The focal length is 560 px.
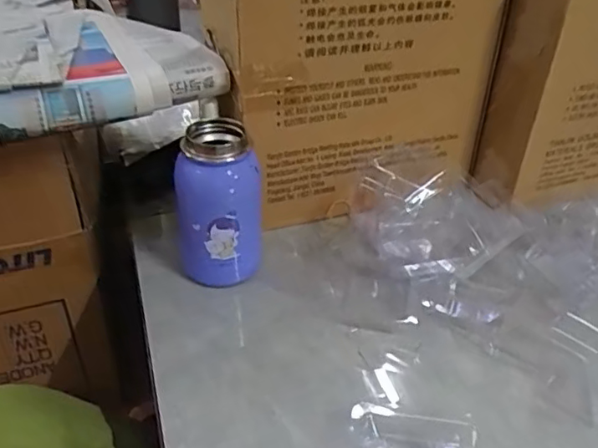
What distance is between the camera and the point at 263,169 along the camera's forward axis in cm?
56.0

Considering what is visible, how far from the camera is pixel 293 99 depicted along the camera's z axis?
531 millimetres

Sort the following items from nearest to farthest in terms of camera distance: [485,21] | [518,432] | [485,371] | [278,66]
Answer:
[518,432], [485,371], [278,66], [485,21]

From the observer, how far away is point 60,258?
0.62 meters

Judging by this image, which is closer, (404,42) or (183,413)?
(183,413)

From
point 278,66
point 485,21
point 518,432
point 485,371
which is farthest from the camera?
point 485,21

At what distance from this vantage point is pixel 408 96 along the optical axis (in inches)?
22.89

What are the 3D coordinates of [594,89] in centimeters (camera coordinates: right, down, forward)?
(31.0, -14.1, 57.5)

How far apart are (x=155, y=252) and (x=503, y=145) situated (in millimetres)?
401

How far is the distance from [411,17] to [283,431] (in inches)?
15.15

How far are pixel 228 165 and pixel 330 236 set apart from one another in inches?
7.16

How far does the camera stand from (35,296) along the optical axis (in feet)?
2.09

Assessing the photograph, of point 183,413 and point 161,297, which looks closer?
point 183,413

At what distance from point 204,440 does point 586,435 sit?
27.9 cm

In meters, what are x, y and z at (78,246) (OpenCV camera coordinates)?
(-0.240, 0.024, 0.621)

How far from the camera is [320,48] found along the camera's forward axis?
20.20 inches

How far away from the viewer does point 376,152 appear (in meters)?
0.61

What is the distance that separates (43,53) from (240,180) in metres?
0.21

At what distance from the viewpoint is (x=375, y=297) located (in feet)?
1.74

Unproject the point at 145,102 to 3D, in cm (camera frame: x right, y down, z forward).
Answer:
(-13.4, -10.6, 49.5)

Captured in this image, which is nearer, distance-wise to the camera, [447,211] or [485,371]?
[485,371]

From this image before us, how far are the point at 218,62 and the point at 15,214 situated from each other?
252 mm

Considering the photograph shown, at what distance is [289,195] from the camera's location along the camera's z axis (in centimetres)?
59.2
